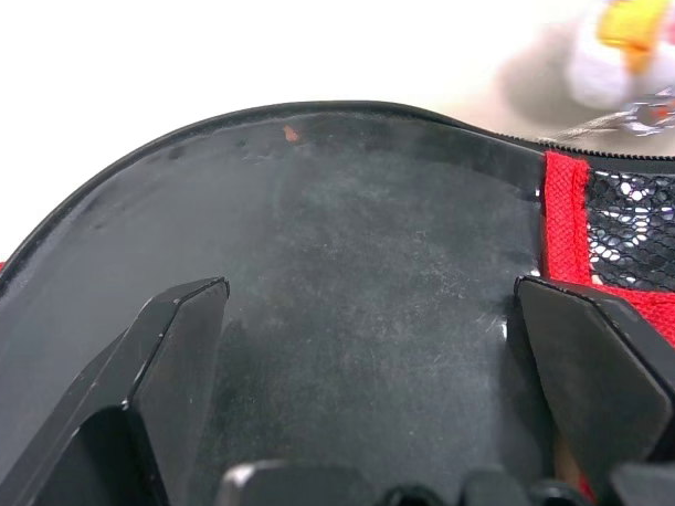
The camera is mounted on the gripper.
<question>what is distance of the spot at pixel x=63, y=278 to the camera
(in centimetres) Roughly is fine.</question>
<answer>About 12 centimetres from the camera.</answer>
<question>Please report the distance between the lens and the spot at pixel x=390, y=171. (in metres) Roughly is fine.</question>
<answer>I'd estimate 0.13 metres.</answer>
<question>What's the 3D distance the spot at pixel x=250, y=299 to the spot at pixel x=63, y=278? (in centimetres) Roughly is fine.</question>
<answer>About 6 centimetres, straight-line.</answer>
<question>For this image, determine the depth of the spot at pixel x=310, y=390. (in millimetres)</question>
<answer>That's 100 millimetres.</answer>
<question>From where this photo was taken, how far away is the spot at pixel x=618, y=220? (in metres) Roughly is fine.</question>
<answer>0.11 metres from the camera.</answer>
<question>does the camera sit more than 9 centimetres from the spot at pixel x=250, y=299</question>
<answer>yes</answer>
